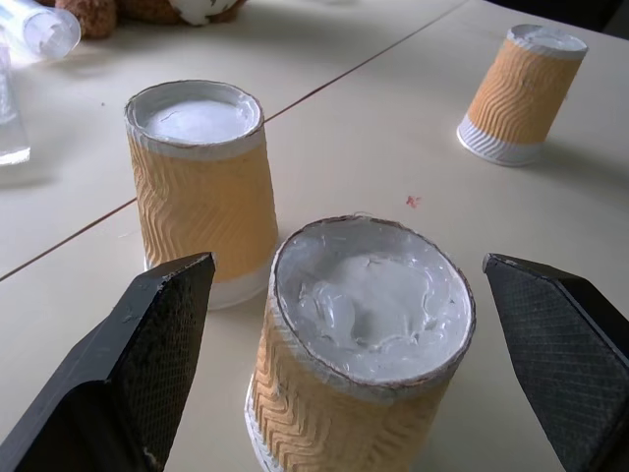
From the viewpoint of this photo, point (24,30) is 31.5 cm away.
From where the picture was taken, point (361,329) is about 9.5 cm away.
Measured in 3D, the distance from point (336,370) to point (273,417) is 4.3 cm.
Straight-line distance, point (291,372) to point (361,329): 2.0 cm.
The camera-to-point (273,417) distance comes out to 11.7 cm.
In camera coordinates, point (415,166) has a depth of 28.8 cm.
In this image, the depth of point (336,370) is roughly 8.6 cm.
